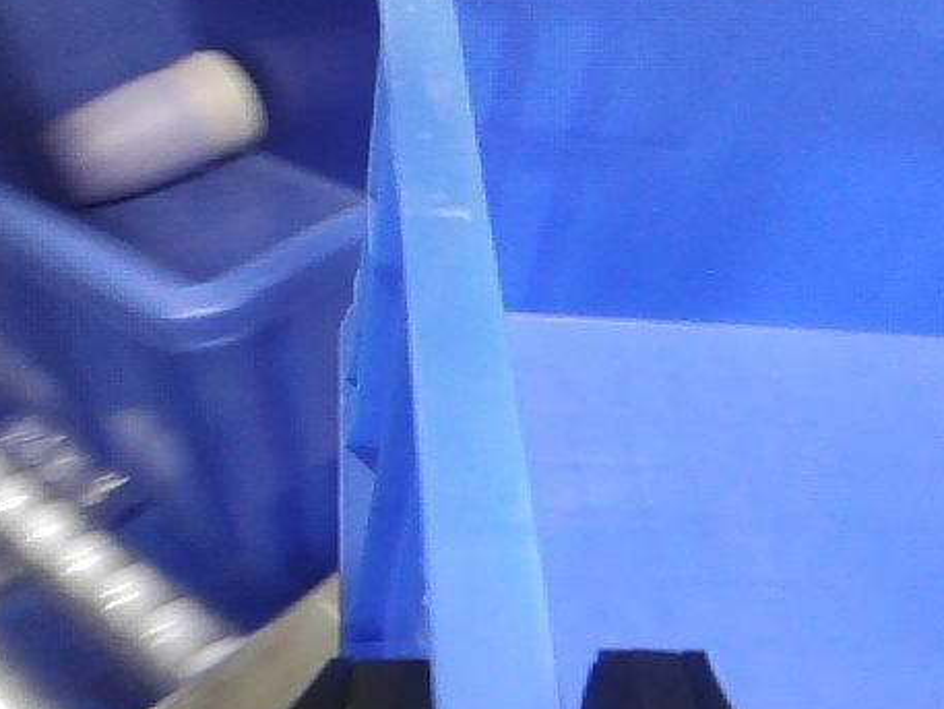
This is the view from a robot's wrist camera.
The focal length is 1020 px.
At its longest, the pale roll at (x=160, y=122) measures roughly 6 in.
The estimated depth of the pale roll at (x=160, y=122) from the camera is 28 in.
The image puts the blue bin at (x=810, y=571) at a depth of 13 in.
